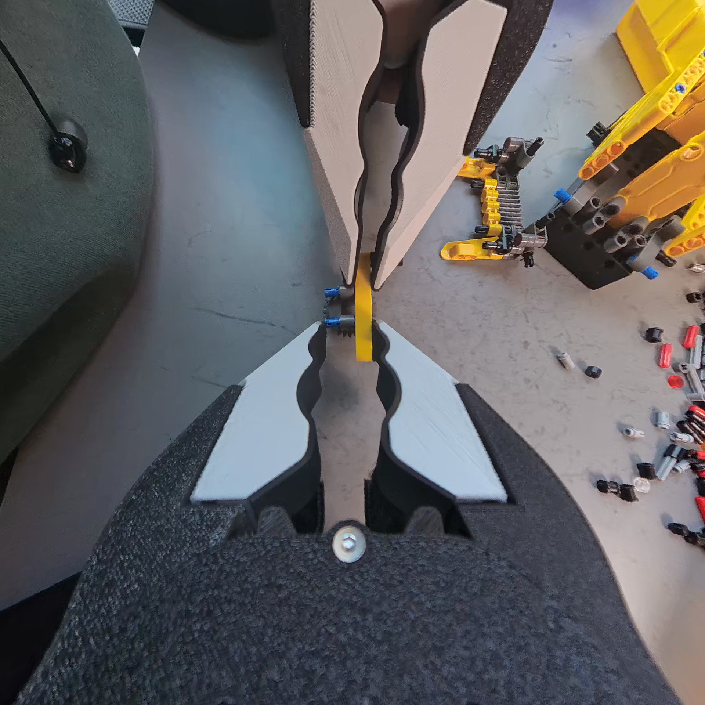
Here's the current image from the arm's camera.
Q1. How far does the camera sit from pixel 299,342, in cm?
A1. 11.5 cm

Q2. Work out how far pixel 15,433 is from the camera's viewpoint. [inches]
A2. 5.2 in

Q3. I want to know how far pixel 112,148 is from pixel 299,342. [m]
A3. 0.136 m

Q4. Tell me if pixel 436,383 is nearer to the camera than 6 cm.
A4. No

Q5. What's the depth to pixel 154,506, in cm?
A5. 6.1 cm

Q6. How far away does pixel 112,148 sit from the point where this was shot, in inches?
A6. 5.6 in

